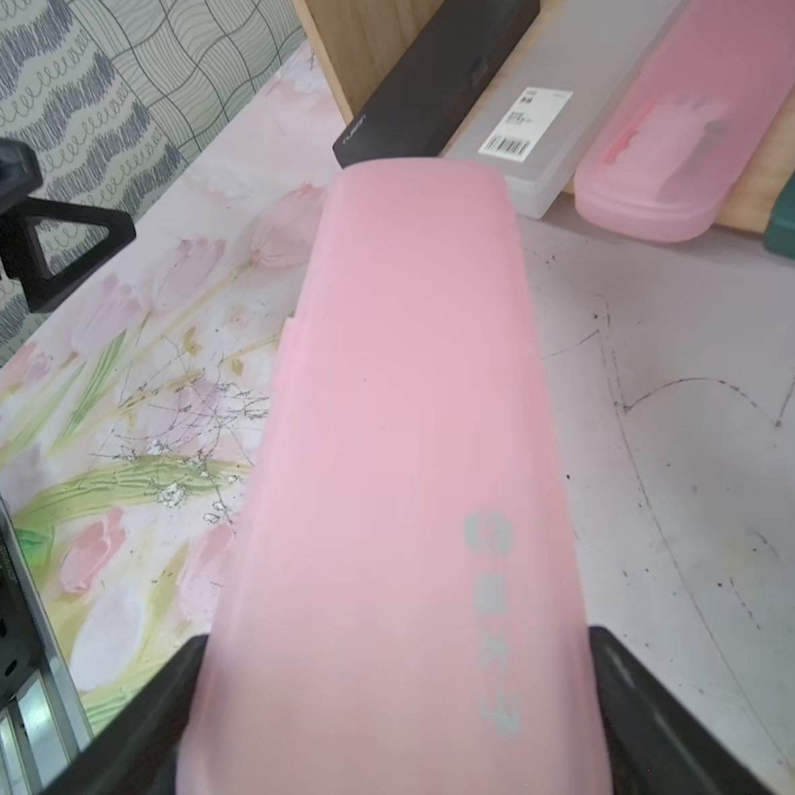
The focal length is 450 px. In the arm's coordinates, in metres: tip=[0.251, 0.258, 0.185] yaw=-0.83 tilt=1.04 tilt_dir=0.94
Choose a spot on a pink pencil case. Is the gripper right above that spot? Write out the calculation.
Pink pencil case: at (409, 420)
Where the gripper would land: (394, 654)
Offset right in the image: about 0.006 m
Offset up in the image: about 0.047 m
Image right, in the arm's axes = (cos(yaw), sin(yaw)) = (cos(-0.83), sin(-0.83)) = (0.675, -0.738)
Image up, in the arm's axes = (-sin(yaw), cos(yaw)) = (0.738, 0.675)
Move = offset right * image right + offset up * image up = 0.006 * (0.675, -0.738) + 0.047 * (0.738, 0.675) = (0.039, 0.027) m
New position = tip + move = (0.251, 0.258) + (0.039, 0.027) = (0.290, 0.285) m
Distance to move = sqrt(0.039^2 + 0.027^2) = 0.047 m
Lined up (within 0.02 m)? 0.047 >= 0.02, so no
